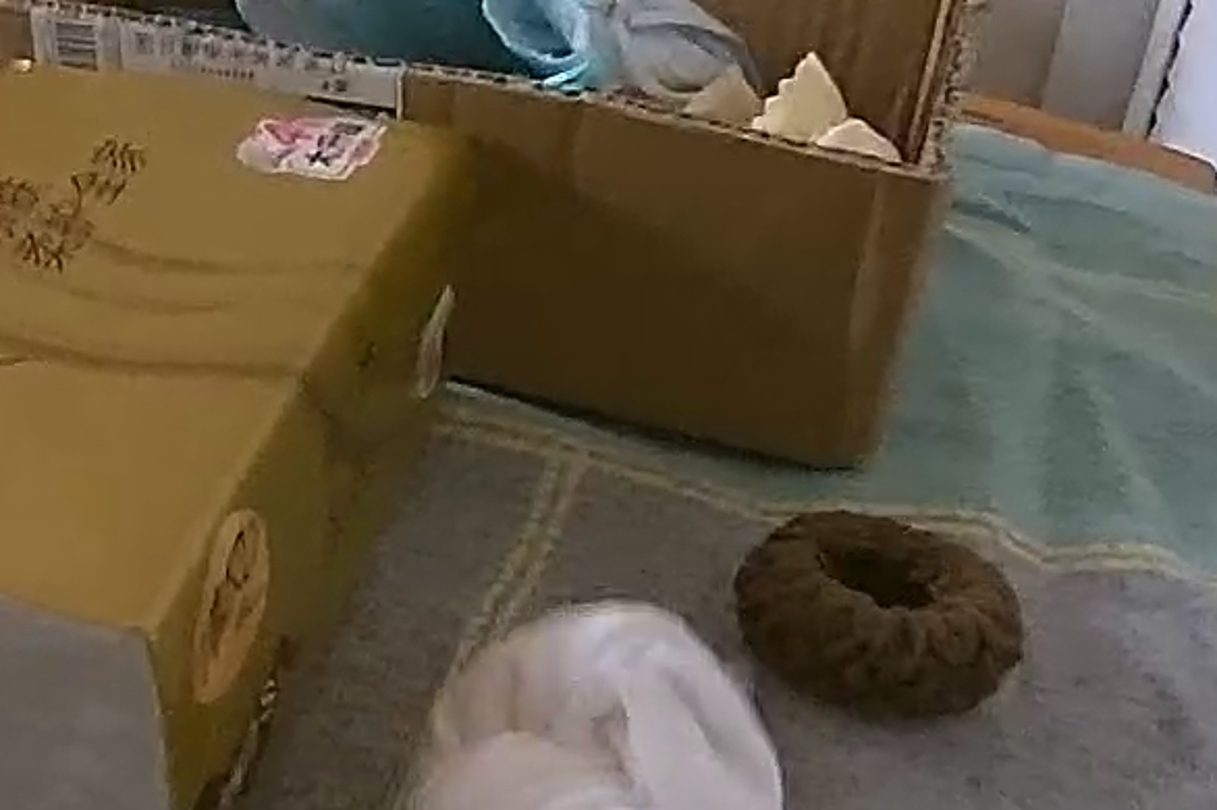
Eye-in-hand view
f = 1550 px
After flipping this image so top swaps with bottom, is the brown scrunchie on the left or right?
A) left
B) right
B

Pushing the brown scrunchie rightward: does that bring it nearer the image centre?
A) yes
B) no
B

